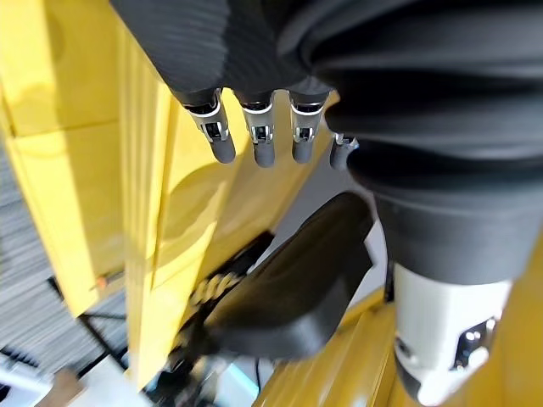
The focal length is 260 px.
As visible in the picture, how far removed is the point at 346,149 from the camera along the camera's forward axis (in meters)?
0.155

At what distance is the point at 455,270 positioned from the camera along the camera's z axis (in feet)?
0.249

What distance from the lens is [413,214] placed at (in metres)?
0.071

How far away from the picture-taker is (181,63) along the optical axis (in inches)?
3.25

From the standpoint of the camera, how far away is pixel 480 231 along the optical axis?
0.066 m

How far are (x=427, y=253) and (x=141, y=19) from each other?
99 millimetres

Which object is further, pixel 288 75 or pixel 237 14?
pixel 288 75

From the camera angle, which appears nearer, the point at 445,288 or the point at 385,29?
the point at 385,29

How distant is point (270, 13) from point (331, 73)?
1.9cm

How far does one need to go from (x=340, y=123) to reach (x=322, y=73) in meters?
0.013

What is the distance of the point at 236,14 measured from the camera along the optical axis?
6.4cm

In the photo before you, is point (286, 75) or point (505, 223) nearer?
point (505, 223)

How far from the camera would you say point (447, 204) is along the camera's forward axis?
6.0 centimetres

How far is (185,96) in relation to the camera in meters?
0.104

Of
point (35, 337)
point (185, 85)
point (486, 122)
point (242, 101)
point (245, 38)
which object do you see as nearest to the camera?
point (486, 122)

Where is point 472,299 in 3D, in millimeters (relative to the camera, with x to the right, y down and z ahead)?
(62, 26, 85)

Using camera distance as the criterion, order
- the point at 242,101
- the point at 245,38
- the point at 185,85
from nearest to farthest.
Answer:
1. the point at 245,38
2. the point at 185,85
3. the point at 242,101

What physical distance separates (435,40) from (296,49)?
0.093ft

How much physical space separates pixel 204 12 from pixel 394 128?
0.172 feet

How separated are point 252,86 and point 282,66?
1.5 centimetres

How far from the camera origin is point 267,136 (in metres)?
0.166

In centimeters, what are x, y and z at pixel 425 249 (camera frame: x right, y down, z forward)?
(4.3, 0.9, 7.7)

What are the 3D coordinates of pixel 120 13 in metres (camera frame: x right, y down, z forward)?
(-0.039, -0.051, 0.066)
